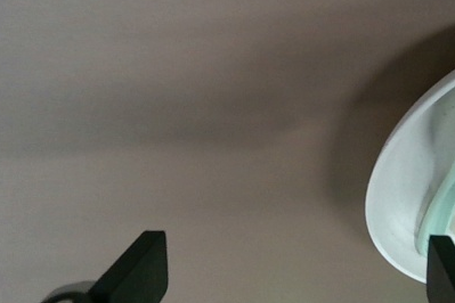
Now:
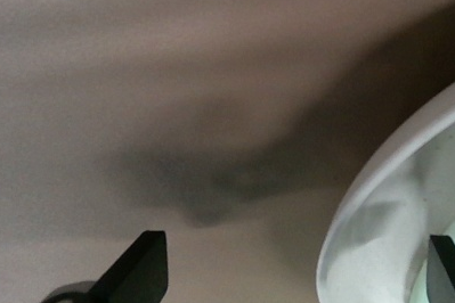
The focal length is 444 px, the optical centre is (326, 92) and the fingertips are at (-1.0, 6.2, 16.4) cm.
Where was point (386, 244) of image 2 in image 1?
[405, 187]
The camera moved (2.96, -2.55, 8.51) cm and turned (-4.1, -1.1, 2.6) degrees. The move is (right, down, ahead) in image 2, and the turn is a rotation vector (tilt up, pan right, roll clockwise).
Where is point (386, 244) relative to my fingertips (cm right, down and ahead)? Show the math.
Match in image 1: (405, 187)
Lens distortion: small
Corrected for the turn = (405, 187) rotated by (4.1, 1.1, -2.6) degrees = (416, 151)
Disparity in y = 151 - 244 = -93 px
Pixels from centre = 151 - 92 = 59 px
Depth = (focal length * move down - pixels from centre * move ahead) / disparity = (444 * (-2.55) - 59 * 8.51) / (-93) = (-1132.2 - 502.09) / (-93) = -1634.29 / (-93) = 17.6 cm
Right of the camera = (x - centre x) * depth / focal length = (386 - 326) * 17.6 / 444 = 2.4 cm
Down from the camera = (y - centre y) * depth / focal length = (244 - 92) * 17.6 / 444 = 6.0 cm
Offset = (right, down, depth) - fingertips = (2.4, 6.0, 17.6) - (-1.0, 6.2, 16.4) = (3.4, -0.2, 1.2) cm
Between the fingers? maybe
